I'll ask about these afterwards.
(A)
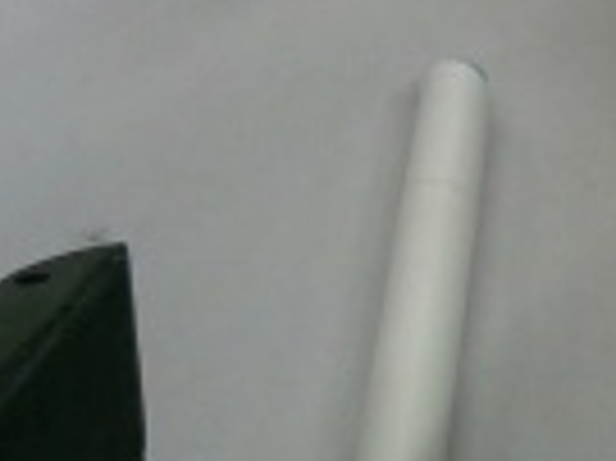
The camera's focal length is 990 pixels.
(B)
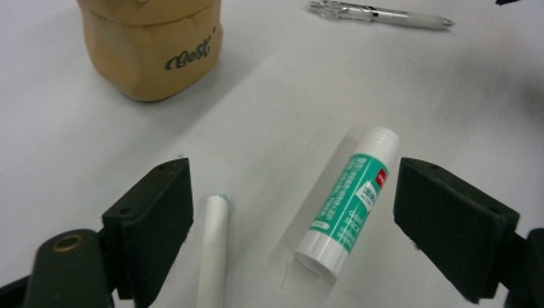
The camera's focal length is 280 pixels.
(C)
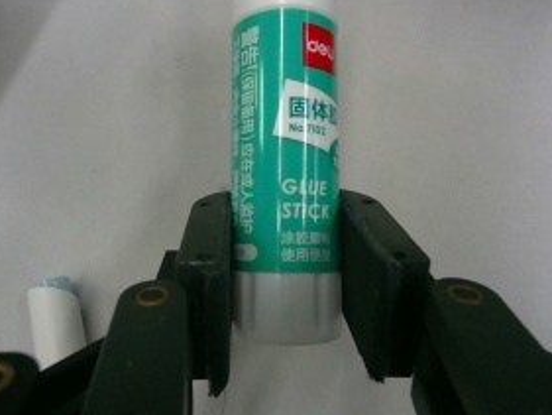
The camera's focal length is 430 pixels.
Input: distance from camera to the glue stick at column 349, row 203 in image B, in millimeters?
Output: Approx. 151 mm
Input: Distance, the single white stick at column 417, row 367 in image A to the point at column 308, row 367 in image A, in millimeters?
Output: Approx. 18 mm
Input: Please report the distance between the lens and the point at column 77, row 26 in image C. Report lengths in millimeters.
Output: Approx. 144 mm
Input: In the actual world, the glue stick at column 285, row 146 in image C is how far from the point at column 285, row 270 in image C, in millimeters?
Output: Approx. 22 mm
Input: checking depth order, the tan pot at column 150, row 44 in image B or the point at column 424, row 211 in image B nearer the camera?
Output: The point at column 424, row 211 in image B
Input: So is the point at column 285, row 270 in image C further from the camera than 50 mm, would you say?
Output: Yes
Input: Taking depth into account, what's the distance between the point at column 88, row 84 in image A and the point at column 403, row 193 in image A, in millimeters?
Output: Approx. 62 mm
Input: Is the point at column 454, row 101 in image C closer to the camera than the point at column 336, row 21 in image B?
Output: Yes
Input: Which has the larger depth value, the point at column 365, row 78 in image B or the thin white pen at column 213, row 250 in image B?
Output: The point at column 365, row 78 in image B
